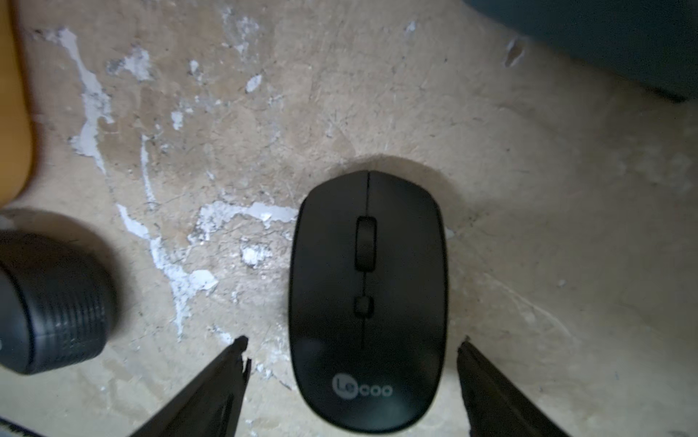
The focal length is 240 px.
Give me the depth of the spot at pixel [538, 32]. 0.083 metres
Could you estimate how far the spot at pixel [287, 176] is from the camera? 0.107 metres
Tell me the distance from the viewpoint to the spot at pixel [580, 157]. 0.090 metres
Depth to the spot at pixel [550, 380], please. 0.105 metres
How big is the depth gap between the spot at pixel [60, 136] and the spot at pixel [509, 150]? 0.026 metres
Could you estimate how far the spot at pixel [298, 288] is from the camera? 0.087 metres
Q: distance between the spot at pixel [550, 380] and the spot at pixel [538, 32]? 0.128 metres
